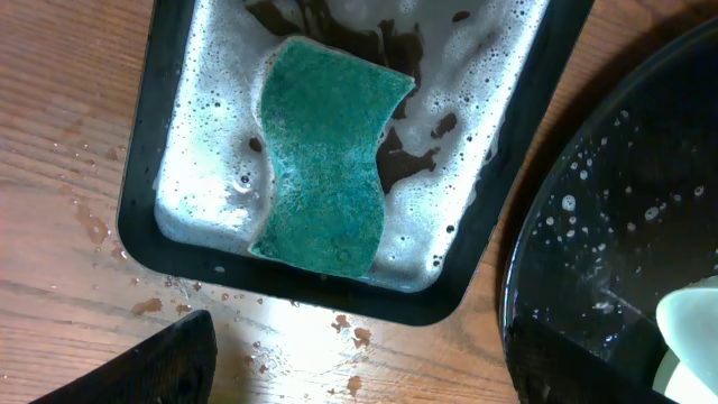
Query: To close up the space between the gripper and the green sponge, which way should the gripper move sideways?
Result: left
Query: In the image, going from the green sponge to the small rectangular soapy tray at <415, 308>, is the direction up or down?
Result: down
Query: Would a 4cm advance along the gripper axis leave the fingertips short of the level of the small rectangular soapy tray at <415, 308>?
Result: yes
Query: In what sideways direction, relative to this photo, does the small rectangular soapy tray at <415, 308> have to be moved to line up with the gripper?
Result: left
